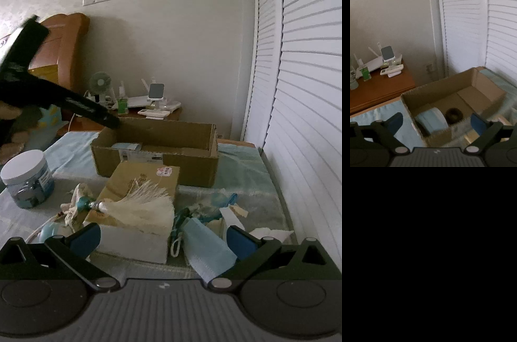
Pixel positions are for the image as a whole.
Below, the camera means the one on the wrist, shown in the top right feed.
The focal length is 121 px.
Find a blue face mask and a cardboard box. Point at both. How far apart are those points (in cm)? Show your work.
Blue face mask: at (432, 120), depth: about 25.7 cm
Cardboard box: at (472, 78), depth: about 36.6 cm
Gap in the image plane: about 15.6 cm
Depth gap = 36.6 - 25.7 = 10.9 cm
Distance = sqrt(gap in the image plane^2 + depth gap^2) = sqrt(15.6^2 + 10.9^2) = 19.0 cm
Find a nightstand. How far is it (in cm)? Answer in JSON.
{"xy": [373, 90], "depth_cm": 52.8}
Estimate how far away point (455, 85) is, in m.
0.35
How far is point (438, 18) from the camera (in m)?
0.78
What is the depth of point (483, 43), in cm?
45.5
